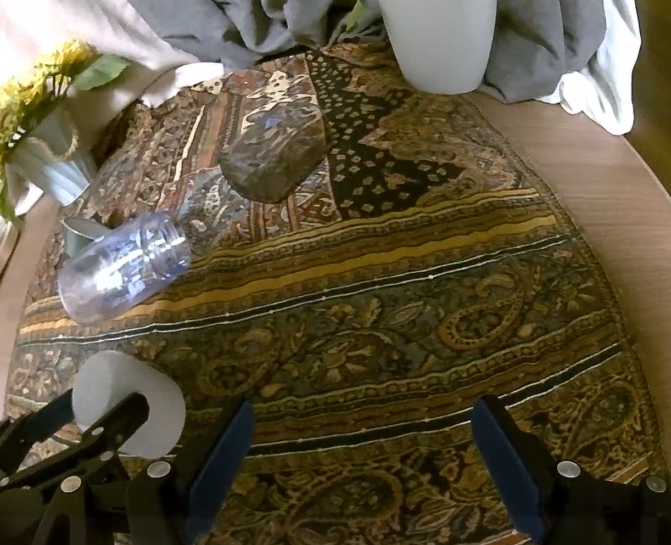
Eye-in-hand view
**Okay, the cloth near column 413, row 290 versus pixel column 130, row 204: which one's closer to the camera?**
the cloth near column 413, row 290

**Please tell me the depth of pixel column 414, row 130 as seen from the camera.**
31.8 centimetres

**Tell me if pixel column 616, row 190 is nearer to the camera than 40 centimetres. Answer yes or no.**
yes

